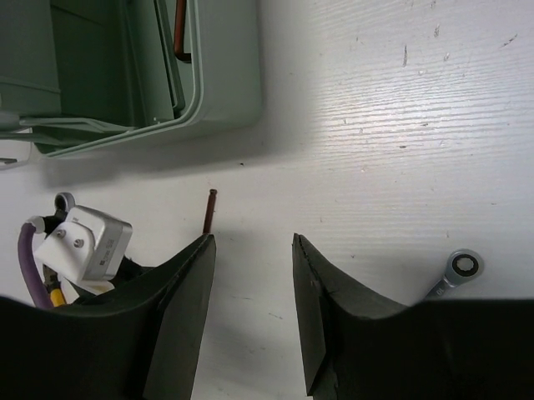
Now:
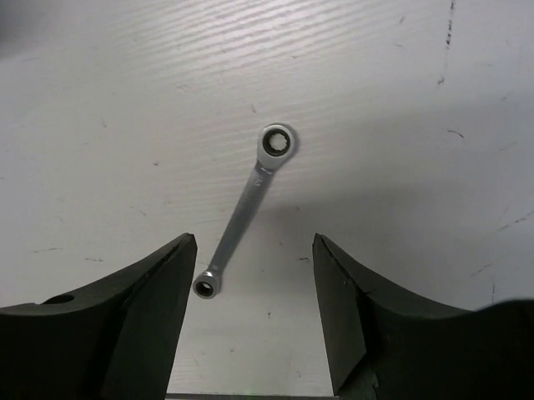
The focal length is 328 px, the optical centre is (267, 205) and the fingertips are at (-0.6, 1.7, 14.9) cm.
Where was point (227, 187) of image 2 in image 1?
[409, 288]
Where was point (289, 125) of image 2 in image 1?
[479, 254]
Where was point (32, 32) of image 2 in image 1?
[290, 153]
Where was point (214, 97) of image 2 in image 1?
[415, 219]
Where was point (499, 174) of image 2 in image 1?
out of view
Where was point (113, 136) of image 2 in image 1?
[325, 229]
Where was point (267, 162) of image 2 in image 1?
[452, 278]
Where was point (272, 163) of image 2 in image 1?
[456, 280]
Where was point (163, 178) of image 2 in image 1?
[355, 268]
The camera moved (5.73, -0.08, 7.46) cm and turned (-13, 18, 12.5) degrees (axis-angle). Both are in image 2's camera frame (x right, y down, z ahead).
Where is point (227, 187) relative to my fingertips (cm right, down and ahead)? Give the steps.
In image 1: (409, 288)
Lens distortion: small
Corrected for the turn = (409, 288) rotated by (13, -18, -12.5) degrees = (302, 190)
Parallax in x = 302 - 227 = 75 px
Pixels from centre = 302 - 267 = 35 px
Depth = (focal length * move right - pixels from centre * move ahead) / parallax = (328 * 5.73 - 35 * 7.46) / 75 = (1879.44 - 261.1) / 75 = 1618.34 / 75 = 21.6 cm
Right of the camera = (x - centre x) * depth / focal length = (227 - 267) * 21.6 / 328 = -2.6 cm
Down from the camera = (y - centre y) * depth / focal length = (187 - 205) * 21.6 / 328 = -1.2 cm
Offset = (right, down, depth) - fingertips = (-2.6, -1.2, 21.6) - (-0.6, 1.7, 14.9) = (-2.0, -2.9, 6.7) cm
Would closing now pinch that exact spot? no
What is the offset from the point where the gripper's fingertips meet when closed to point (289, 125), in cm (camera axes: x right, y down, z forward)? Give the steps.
In image 1: (479, 254)
Lens distortion: small
Corrected for the turn = (479, 254) rotated by (13, -18, -12.5) degrees = (352, 147)
Parallax in x = 352 - 289 = 63 px
Pixels from centre = 352 - 267 = 85 px
Depth = (focal length * move right - pixels from centre * move ahead) / parallax = (328 * 5.73 - 85 * 7.46) / 63 = (1879.44 - 634.1) / 63 = 1245.34 / 63 = 19.8 cm
Right of the camera = (x - centre x) * depth / focal length = (289 - 267) * 19.8 / 328 = 1.3 cm
Down from the camera = (y - centre y) * depth / focal length = (125 - 205) * 19.8 / 328 = -4.8 cm
Offset = (right, down, depth) - fingertips = (1.3, -4.8, 19.8) - (-0.6, 1.7, 14.9) = (1.9, -6.5, 4.9) cm
Would closing now pinch that exact spot? no
